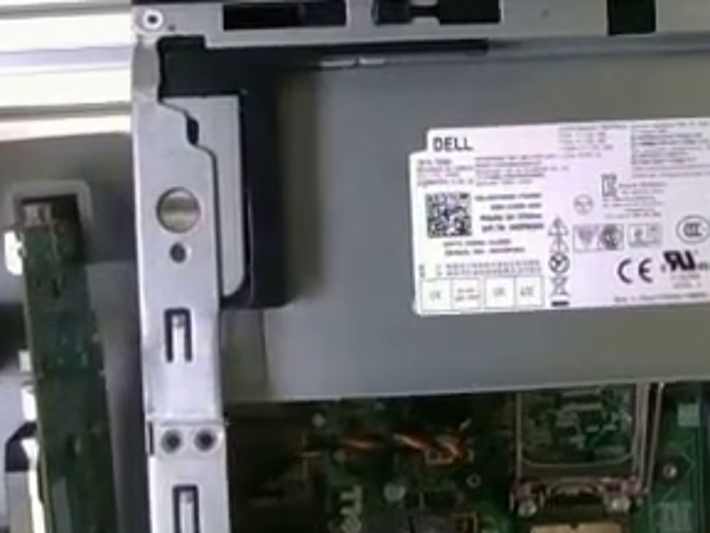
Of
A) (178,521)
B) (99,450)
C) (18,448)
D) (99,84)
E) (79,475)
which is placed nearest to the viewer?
(178,521)

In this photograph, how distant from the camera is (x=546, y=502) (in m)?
0.368

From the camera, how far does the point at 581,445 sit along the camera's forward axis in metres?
0.370

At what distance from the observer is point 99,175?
371mm

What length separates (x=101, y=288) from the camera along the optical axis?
0.369m

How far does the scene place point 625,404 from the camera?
370 mm

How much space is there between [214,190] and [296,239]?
0.94 inches

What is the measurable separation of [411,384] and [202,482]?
0.052 m

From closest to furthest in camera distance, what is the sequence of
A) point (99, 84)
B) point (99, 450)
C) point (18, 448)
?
point (18, 448) → point (99, 450) → point (99, 84)

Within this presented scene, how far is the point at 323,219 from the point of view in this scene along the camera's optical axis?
22.1cm

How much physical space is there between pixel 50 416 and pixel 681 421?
0.755ft

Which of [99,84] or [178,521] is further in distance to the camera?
[99,84]

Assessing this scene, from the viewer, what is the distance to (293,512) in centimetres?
34.6

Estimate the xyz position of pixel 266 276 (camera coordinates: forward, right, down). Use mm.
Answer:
(212, -19, 2)

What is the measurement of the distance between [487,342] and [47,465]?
153mm

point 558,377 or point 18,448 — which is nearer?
point 558,377

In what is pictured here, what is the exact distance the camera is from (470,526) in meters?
0.363

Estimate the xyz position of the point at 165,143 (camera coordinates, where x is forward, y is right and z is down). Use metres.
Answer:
(0.206, -0.040, -0.026)

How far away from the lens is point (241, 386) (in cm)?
22.2

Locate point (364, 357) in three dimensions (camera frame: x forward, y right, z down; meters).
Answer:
(0.223, 0.002, 0.021)

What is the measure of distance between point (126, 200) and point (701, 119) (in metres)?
0.223

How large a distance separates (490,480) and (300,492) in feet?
0.237

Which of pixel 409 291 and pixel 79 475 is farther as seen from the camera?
pixel 79 475
